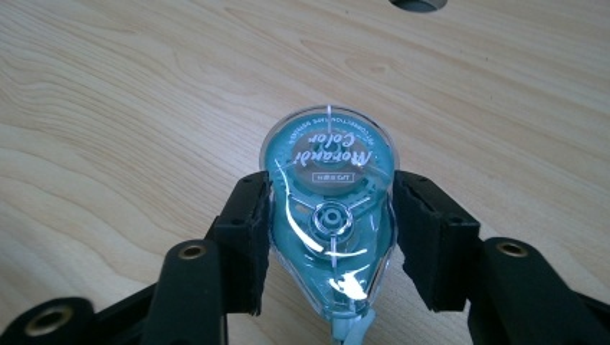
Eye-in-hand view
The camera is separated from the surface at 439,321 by 0.137 m.
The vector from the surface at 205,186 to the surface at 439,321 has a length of 0.133 m.
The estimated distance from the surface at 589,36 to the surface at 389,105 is 0.170 m.
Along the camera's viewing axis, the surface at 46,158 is 0.182 m out.
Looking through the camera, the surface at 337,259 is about 0.084 m away.
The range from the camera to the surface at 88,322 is 0.055 m.
